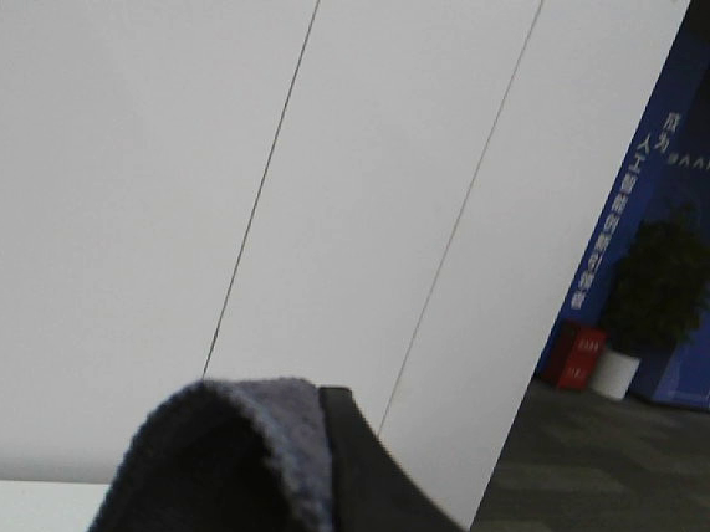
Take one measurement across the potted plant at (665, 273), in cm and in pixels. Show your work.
True size ≈ 147.8 cm
Endpoints: (632, 379), (687, 207)
Apparent size = √((687 - 632)² + (379 - 207)²) = 181 px
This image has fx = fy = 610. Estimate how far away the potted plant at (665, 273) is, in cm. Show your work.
Distance = focal length · true size / apparent size = 610 · 147.8 / 181 = 498.1 cm
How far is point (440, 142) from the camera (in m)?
1.063
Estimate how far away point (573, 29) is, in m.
1.086
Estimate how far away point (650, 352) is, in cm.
512.1
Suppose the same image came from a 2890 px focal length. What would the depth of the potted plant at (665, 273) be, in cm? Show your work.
Distance = focal length · true size / apparent size = 2890 · 147.8 / 181 = 2359.9 cm
